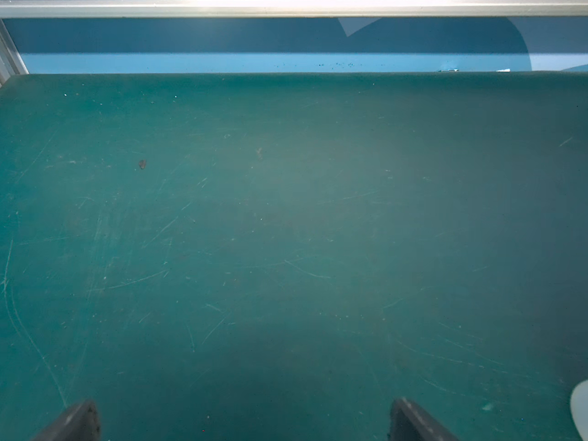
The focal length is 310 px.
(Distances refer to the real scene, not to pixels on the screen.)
the point at (172, 388)–the point at (43, 175) distance:
200 mm
farther from lens, the point at (0, 108) or the point at (407, 239):
The point at (0, 108)
viewer distance to the point at (533, 151):
311 mm
estimated depth of the point at (268, 52):
355 mm
